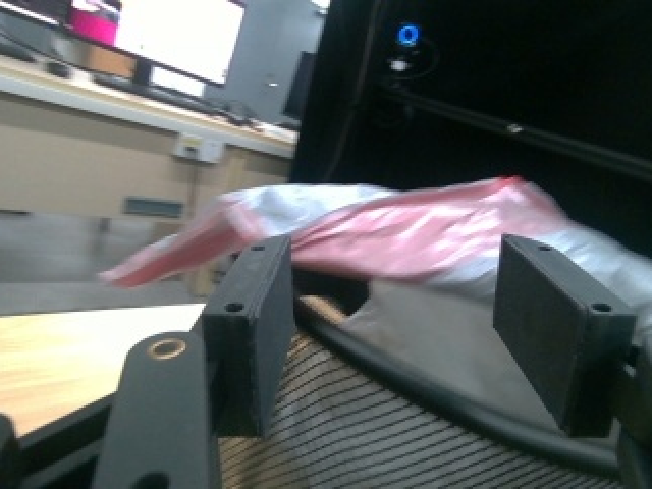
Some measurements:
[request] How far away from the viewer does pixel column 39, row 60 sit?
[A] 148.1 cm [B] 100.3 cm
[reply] [A]
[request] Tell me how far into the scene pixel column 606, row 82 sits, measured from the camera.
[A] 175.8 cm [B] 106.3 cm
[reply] [B]
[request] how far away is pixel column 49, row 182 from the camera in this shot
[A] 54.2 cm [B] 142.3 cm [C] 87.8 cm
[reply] [B]
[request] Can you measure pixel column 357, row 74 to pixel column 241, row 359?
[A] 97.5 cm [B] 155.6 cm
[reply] [B]
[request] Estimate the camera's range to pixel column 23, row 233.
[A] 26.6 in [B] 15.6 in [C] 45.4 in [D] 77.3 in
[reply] [D]
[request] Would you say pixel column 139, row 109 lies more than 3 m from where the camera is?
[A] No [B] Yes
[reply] [A]
